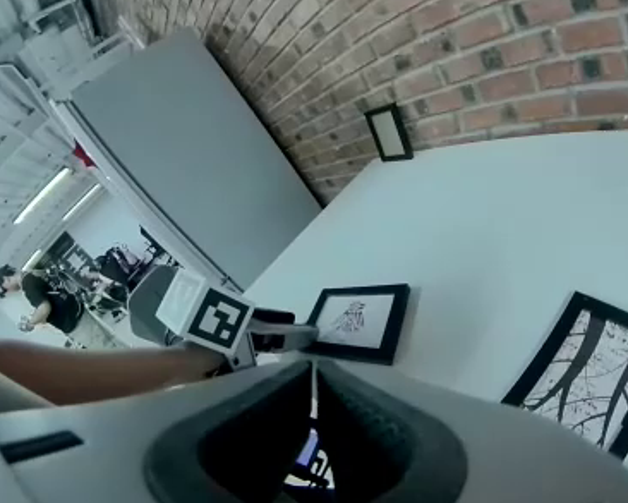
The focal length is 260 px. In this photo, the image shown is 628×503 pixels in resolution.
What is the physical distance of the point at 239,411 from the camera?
0.222 ft

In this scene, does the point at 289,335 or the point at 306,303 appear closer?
the point at 289,335

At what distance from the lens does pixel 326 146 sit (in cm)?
90.6

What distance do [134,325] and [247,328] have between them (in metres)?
1.289

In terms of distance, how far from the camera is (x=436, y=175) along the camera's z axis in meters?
0.513

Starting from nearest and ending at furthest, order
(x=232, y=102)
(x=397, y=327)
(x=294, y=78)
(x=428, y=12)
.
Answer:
(x=397, y=327) < (x=428, y=12) < (x=294, y=78) < (x=232, y=102)

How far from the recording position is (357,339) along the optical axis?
13.18 inches

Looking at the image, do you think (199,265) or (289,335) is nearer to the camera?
(289,335)

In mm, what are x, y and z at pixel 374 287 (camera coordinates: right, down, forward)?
(90, 54, 378)

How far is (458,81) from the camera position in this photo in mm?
439

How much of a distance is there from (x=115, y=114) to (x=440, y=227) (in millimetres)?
969

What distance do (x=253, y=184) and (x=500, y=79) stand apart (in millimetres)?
831

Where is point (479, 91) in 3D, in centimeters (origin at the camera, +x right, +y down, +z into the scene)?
(34.1, -32.6, 42.5)

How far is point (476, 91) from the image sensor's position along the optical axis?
16.96 inches

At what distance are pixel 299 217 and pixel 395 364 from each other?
0.861 meters

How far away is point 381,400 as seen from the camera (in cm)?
7.4

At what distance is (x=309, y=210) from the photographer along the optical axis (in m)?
1.111

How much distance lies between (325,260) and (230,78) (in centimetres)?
92.5

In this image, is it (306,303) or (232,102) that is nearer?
(306,303)

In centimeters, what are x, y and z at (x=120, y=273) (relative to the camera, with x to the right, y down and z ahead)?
(-326.8, 40.5, 383.6)

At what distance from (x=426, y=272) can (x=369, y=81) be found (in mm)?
521

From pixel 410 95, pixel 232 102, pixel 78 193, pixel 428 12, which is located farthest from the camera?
pixel 78 193

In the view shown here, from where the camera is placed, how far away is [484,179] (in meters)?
0.412
